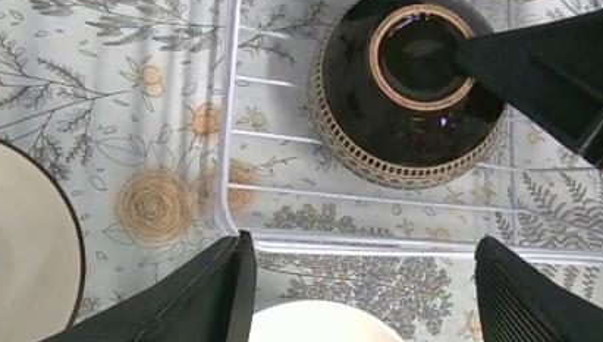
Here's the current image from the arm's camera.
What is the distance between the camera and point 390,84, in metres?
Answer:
approx. 0.291 metres
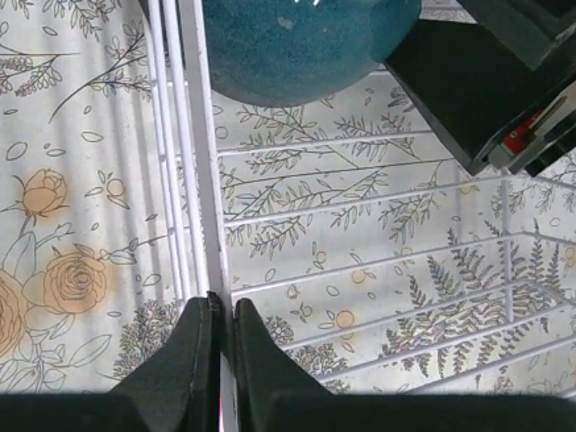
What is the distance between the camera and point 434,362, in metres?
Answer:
approx. 0.337 metres
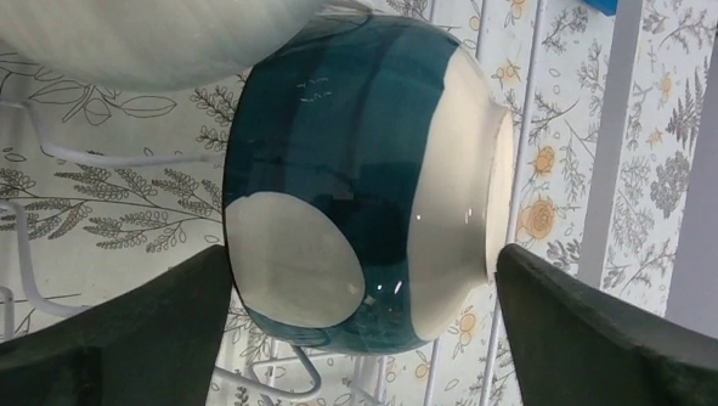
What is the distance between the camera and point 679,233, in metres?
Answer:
approx. 0.470 metres
